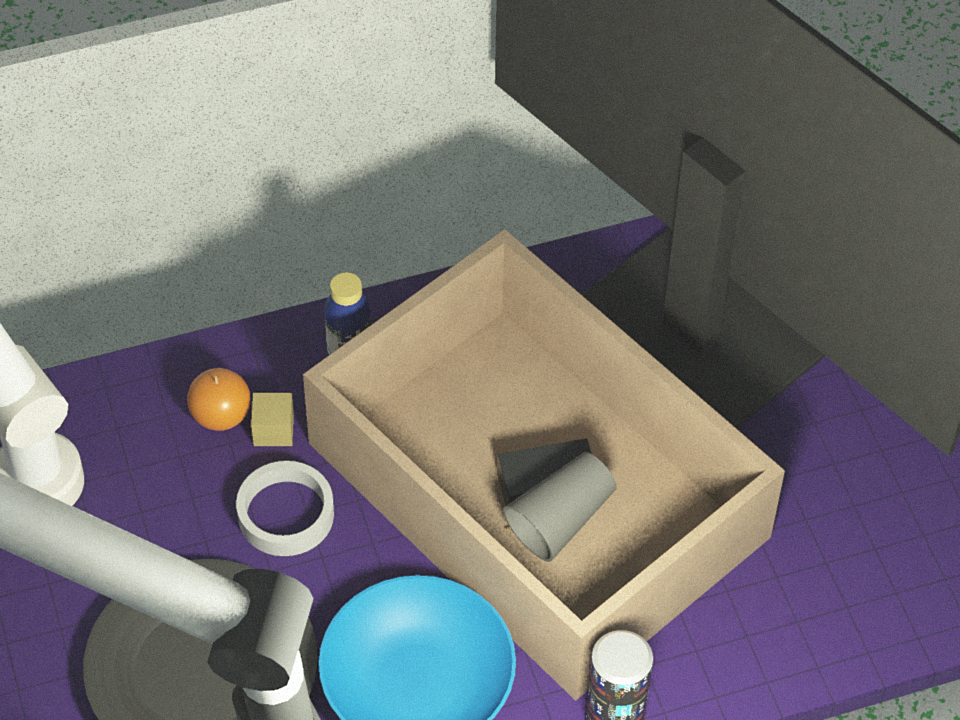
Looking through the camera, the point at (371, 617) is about 2.27 m away.
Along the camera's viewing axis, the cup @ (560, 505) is 2.26 m out.
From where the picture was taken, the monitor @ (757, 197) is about 2.25 m away.
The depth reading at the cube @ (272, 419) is 2.37 m.
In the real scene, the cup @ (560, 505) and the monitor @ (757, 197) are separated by 0.34 m, point to point.
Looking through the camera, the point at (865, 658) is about 2.27 m away.
